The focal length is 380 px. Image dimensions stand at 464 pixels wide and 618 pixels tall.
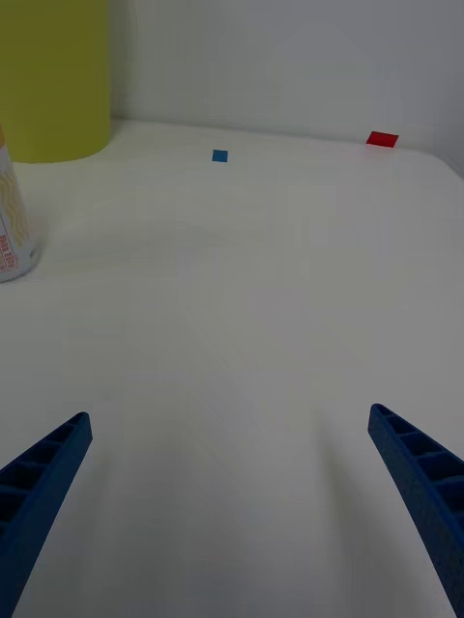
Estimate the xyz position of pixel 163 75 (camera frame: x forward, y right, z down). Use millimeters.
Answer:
(509, -87, -320)

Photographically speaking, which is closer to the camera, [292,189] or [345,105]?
[292,189]

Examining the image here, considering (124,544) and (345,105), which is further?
(345,105)

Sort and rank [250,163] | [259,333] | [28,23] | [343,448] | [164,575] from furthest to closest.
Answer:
[250,163] → [28,23] → [259,333] → [343,448] → [164,575]

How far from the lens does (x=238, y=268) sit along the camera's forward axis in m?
0.308

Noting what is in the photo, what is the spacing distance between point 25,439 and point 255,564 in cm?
12.3

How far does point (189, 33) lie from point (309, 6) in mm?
152

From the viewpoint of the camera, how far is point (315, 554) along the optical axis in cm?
16.3

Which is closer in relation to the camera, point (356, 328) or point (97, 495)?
point (97, 495)

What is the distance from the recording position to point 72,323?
0.245m

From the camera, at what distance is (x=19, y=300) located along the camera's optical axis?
254mm

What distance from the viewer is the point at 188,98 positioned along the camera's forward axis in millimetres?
530

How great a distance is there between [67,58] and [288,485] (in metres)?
0.409

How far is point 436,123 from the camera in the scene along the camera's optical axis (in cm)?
56.3

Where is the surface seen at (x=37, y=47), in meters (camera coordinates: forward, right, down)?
(0.335, -0.170, -0.236)

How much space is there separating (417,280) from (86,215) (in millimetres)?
297

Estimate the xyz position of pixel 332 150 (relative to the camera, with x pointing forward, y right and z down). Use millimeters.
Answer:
(546, 150, -234)

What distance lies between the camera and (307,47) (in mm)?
492

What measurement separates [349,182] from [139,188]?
253mm

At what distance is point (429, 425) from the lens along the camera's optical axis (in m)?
0.219

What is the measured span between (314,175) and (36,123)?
1.034ft

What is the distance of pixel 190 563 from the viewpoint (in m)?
0.156

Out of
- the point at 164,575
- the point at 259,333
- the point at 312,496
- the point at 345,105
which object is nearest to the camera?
the point at 164,575
